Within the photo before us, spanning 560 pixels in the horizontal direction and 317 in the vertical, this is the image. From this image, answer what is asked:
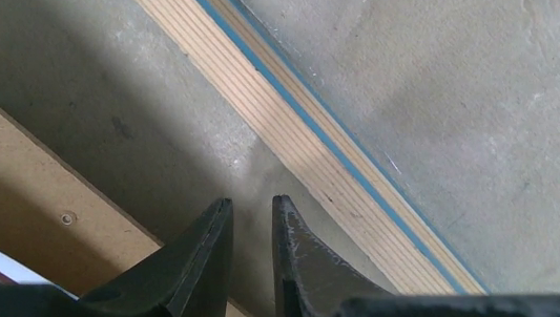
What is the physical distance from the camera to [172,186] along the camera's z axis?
0.17m

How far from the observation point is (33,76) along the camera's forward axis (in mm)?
168

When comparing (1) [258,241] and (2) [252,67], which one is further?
(1) [258,241]

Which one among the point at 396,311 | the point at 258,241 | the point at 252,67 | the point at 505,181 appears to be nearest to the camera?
the point at 396,311

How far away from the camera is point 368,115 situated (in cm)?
15.5

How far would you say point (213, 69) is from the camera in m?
0.14

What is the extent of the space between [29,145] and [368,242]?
0.349 feet

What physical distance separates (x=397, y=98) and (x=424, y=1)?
3.2 cm

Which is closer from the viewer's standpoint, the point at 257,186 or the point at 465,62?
the point at 465,62

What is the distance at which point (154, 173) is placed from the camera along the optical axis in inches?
6.84

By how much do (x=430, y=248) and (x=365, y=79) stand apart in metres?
0.06

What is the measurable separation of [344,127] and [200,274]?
0.288 ft

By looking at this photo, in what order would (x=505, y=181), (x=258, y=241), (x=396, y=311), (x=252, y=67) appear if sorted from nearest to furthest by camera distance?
(x=396, y=311), (x=252, y=67), (x=505, y=181), (x=258, y=241)

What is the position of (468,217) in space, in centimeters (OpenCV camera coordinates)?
(6.7, 2.1, 16.2)

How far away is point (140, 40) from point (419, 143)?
0.10 metres

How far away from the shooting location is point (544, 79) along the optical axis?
0.14 m

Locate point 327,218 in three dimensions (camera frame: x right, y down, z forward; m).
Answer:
(0.018, 0.022, 0.170)

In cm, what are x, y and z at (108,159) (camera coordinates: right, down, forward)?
(-6.6, 0.0, 17.5)

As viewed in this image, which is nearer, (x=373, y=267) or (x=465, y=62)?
(x=465, y=62)

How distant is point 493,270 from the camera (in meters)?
0.17

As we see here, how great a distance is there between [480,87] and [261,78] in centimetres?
7.2

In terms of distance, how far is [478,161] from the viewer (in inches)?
6.08

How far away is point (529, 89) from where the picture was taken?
0.14m
